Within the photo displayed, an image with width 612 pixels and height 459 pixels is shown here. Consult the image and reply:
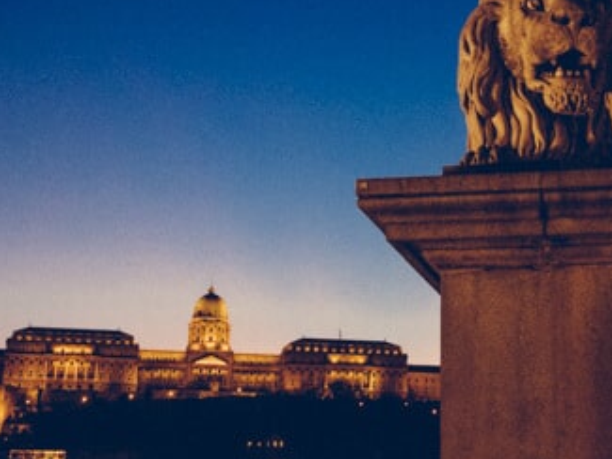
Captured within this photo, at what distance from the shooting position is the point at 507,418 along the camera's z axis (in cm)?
360

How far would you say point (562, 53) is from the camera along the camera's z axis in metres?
3.79

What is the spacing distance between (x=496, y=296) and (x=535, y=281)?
146 millimetres

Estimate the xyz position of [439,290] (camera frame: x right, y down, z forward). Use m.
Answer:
(0.51, 0.23, 4.07)

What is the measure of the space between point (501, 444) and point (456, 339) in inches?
15.0

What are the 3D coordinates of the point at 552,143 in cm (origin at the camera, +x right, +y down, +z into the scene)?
(88, -30, 379)

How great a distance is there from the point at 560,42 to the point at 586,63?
12 cm

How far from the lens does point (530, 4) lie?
12.6 feet

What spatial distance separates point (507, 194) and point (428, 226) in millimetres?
304

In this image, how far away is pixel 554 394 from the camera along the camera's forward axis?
11.7 ft

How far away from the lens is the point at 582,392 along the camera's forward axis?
3.54 metres

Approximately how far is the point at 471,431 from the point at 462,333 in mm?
329

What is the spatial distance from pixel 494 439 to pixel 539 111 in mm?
1170

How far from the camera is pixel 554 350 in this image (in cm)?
359

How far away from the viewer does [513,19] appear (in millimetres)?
3873

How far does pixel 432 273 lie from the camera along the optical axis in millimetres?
4300

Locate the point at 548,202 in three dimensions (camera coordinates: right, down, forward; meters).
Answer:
(0.82, -0.09, 3.58)

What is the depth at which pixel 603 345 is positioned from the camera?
3.55 meters
